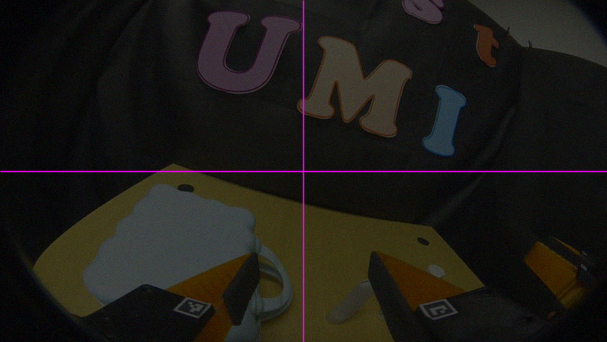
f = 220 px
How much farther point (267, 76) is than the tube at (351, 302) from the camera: 31.7 centimetres.
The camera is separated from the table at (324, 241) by 55.9 centimetres.
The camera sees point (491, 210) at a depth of 62.0 centimetres.
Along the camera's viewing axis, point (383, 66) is 57.6 centimetres out.
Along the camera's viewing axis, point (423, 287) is 8.6 centimetres out.
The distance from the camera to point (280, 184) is 73.3 centimetres.
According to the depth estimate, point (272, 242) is 50.2 centimetres from the camera.
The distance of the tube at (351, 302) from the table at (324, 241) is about 30.5 centimetres.
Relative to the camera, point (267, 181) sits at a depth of 73.0 centimetres.
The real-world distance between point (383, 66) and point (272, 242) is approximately 66.3 centimetres.
